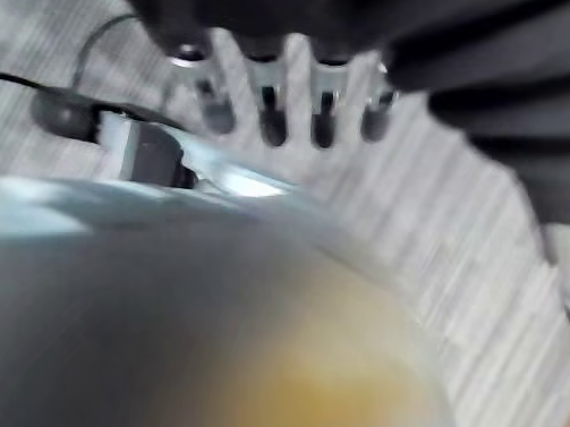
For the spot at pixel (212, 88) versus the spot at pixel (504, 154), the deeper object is the spot at pixel (212, 88).
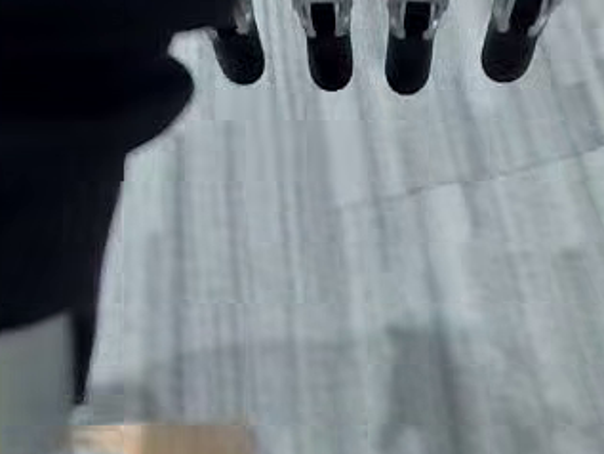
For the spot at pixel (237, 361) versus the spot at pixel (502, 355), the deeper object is the spot at pixel (237, 361).
